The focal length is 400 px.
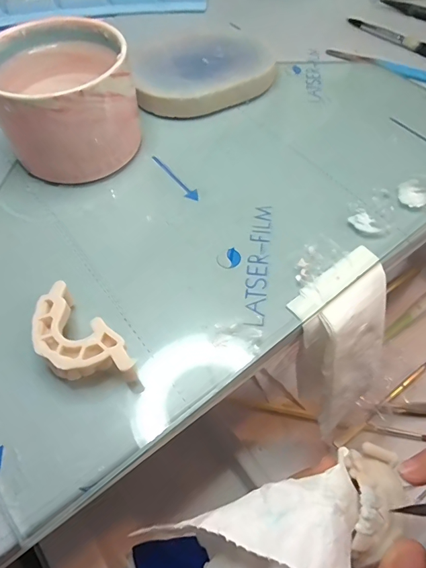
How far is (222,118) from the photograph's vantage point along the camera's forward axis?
27.9 cm

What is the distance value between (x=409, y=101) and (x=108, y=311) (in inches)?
10.01

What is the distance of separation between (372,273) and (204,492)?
21.7 cm

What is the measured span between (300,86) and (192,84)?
8.2 centimetres

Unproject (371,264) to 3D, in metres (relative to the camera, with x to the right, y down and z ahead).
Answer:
(0.083, -0.010, 0.212)

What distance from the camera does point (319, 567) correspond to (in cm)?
14.3

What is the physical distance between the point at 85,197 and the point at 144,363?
0.11m

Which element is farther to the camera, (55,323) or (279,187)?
(279,187)

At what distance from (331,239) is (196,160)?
10.1cm

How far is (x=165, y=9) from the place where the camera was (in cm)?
36.6

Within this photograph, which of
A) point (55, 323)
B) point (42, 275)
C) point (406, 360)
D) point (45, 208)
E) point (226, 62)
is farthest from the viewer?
point (406, 360)

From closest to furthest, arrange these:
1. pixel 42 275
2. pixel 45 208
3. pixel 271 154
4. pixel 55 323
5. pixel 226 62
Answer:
pixel 55 323, pixel 42 275, pixel 45 208, pixel 271 154, pixel 226 62

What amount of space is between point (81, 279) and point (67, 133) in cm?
7.8

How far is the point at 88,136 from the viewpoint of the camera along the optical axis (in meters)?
0.22

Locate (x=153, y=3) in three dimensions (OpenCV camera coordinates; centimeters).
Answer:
(-5.4, -25.3, 36.6)

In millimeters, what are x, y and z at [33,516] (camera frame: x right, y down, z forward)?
(-69, 89, 155)

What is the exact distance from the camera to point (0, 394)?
7.04 inches

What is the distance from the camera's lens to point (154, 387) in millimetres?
180

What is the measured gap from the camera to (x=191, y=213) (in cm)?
23.4

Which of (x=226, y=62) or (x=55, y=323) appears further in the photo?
(x=226, y=62)

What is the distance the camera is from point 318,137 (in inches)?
10.56

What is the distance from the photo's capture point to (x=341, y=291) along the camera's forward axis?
0.664 feet

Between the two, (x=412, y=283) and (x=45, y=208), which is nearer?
(x=45, y=208)
